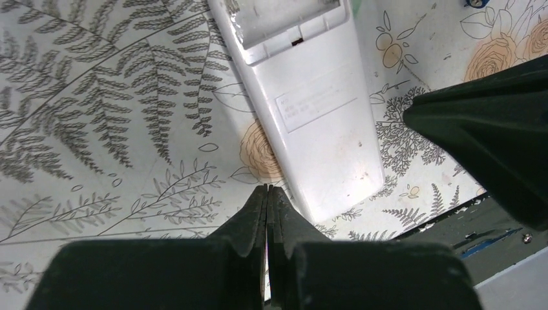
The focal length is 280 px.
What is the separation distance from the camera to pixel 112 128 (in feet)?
0.40

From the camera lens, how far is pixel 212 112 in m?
0.13

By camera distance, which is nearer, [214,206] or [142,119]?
[142,119]

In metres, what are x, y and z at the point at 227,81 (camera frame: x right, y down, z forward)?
(-0.022, -0.035, 0.128)

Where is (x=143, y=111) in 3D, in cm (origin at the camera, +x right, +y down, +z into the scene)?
(-5.8, -2.1, 12.2)

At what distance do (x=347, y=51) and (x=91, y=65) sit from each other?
0.347ft

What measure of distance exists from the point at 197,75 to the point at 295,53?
4.4cm

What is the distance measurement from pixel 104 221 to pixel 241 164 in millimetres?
74

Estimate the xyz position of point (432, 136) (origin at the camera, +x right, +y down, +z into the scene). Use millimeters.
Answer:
(79, -11, 139)

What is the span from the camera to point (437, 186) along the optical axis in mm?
207

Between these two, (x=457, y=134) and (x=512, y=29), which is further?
(x=512, y=29)

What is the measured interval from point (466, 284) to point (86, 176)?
14.4cm

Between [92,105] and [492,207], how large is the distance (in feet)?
0.99

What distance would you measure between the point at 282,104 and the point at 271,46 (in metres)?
0.02

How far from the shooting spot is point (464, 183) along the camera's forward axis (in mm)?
216

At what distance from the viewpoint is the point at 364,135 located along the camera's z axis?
143mm

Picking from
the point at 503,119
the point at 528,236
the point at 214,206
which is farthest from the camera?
the point at 528,236

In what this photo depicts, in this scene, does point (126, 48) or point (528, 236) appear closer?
point (126, 48)

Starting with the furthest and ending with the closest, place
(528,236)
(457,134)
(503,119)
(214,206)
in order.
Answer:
(528,236) → (214,206) → (457,134) → (503,119)

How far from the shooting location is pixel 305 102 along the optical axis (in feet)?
0.41

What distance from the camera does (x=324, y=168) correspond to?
0.470 ft

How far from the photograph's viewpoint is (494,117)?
10.3 cm

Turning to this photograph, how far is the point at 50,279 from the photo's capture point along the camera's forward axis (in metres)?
0.03
